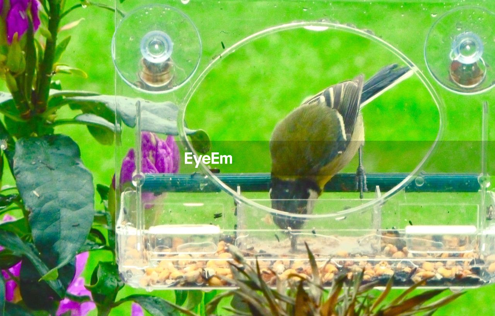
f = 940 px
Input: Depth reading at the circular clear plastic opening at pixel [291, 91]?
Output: 512 millimetres
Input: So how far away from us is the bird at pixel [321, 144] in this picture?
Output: 510 millimetres
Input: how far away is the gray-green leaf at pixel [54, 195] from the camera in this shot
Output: 489 millimetres
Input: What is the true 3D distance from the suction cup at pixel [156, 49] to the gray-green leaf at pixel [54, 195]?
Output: 92 millimetres
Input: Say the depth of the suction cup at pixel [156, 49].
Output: 483 millimetres
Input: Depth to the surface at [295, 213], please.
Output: 505 millimetres
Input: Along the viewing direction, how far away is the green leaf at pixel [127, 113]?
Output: 485 millimetres
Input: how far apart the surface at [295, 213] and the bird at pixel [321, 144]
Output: 40 millimetres
